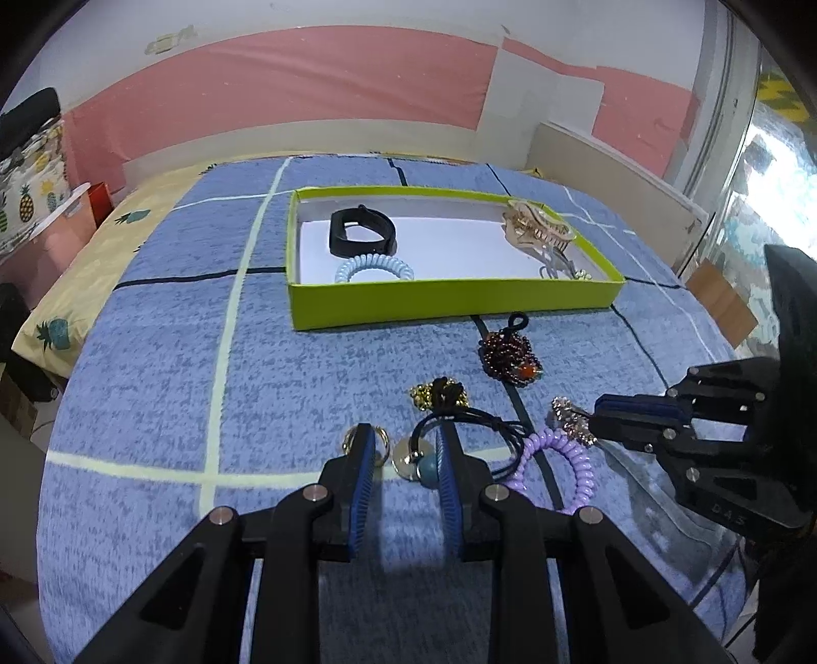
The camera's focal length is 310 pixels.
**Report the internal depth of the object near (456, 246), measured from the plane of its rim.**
1.2 inches

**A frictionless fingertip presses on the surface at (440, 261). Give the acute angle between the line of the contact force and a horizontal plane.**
89°

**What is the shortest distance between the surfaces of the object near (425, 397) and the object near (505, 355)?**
1.1 inches

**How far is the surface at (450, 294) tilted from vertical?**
0°

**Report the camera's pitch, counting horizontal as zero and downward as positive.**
45°

